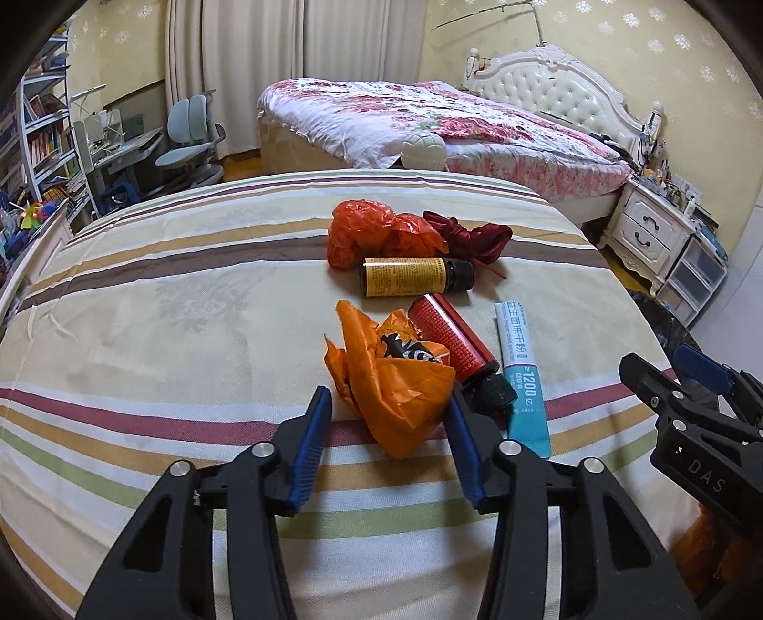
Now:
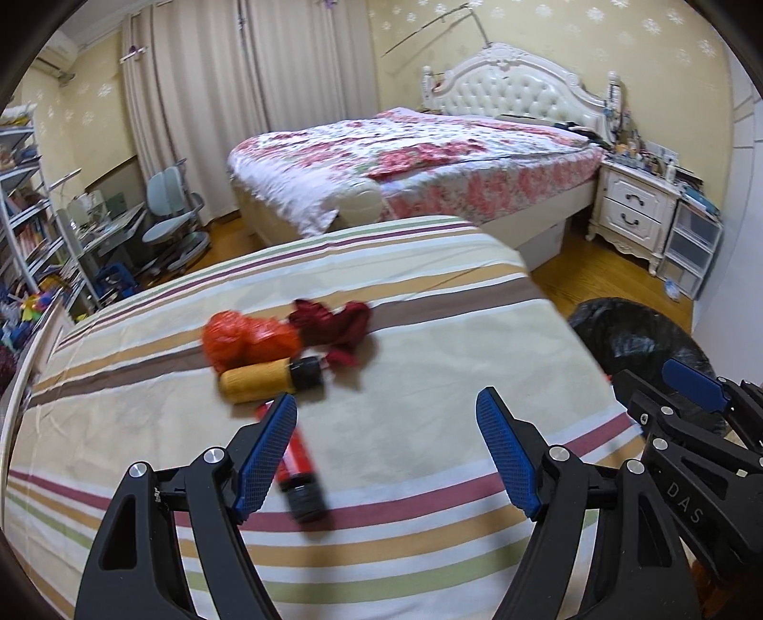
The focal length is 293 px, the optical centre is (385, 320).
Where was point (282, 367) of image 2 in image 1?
[440, 264]
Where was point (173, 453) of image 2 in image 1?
[267, 351]
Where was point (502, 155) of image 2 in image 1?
[546, 149]
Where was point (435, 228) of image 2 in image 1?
[514, 191]
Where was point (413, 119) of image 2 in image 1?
[452, 95]
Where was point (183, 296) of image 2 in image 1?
[250, 195]
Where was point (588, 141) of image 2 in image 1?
[619, 157]
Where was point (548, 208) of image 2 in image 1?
[572, 208]
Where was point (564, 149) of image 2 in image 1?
[598, 159]
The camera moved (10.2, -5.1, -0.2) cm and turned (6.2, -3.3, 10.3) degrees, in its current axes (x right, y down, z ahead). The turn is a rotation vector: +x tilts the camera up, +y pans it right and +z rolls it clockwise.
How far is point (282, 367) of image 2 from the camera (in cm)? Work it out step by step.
Same point in image 1: (440, 264)
Lens distortion: small
Without the rotation = (440, 264) rotated by (-6.2, 3.3, -10.3) degrees = (448, 285)
Shift in x = 448 − 282 = 166 px
Pixels from centre = 448 − 385 = 63 px
Depth = (focal length × move right − pixels from centre × move ahead) ÷ shift = (293 × 10.2 − 63 × (-0.2)) ÷ 166 = (2988.6 − (-12.6)) ÷ 166 = 3001.2 ÷ 166 = 18.1 cm
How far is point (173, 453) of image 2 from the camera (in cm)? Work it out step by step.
Same point in image 1: (267, 351)
Lens distortion: too large to triangulate
Depth ≈ 15.0 cm
